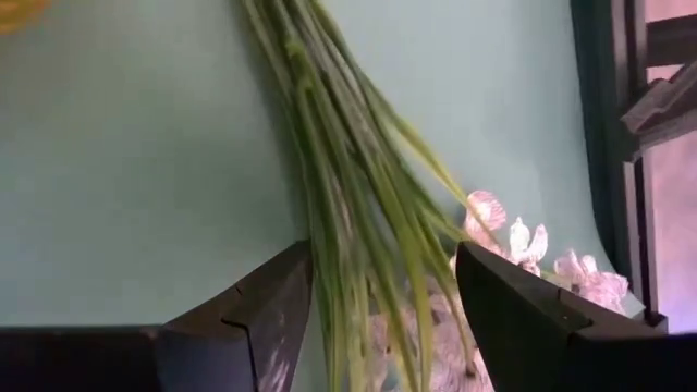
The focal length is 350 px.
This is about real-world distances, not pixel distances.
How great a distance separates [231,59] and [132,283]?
0.212ft

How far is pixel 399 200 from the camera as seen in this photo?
0.370ft

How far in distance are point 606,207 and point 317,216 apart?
0.465 feet

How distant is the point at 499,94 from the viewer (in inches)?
5.01

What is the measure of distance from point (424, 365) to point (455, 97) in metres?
0.093

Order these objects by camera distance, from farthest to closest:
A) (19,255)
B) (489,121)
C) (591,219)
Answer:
1. (591,219)
2. (489,121)
3. (19,255)

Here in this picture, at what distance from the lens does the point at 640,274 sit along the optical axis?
17.9 centimetres

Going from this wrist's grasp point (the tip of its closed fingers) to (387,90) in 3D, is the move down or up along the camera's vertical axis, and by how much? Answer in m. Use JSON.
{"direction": "up", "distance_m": 0.052}

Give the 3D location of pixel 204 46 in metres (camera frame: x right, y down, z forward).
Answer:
(-0.039, -0.039, 0.090)

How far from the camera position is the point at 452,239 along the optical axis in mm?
123

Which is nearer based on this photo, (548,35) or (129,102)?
(129,102)

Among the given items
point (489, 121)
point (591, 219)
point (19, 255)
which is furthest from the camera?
point (591, 219)

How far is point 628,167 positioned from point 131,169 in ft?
0.635

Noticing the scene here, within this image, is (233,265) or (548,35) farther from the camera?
(548,35)

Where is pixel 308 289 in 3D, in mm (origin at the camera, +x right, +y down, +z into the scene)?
(-12, 25, 96)

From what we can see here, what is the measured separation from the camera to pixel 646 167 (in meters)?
0.157

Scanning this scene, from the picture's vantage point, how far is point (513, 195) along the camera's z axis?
0.139 meters

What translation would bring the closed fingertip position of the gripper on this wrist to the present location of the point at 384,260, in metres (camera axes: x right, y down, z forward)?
(-0.001, 0.002, 0.004)

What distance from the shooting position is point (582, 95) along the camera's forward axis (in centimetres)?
14.6

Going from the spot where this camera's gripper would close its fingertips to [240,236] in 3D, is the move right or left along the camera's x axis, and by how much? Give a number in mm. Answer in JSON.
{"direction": "left", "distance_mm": 44}

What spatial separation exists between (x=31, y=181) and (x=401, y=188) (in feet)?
0.311

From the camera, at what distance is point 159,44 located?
0.283 feet

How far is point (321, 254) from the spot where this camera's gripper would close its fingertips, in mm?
21

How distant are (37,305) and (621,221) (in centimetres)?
22.0

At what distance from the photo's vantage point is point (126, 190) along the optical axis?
87mm

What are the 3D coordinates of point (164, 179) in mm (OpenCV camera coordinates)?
(-49, -5, 90)

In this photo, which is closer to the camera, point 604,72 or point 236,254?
point 236,254
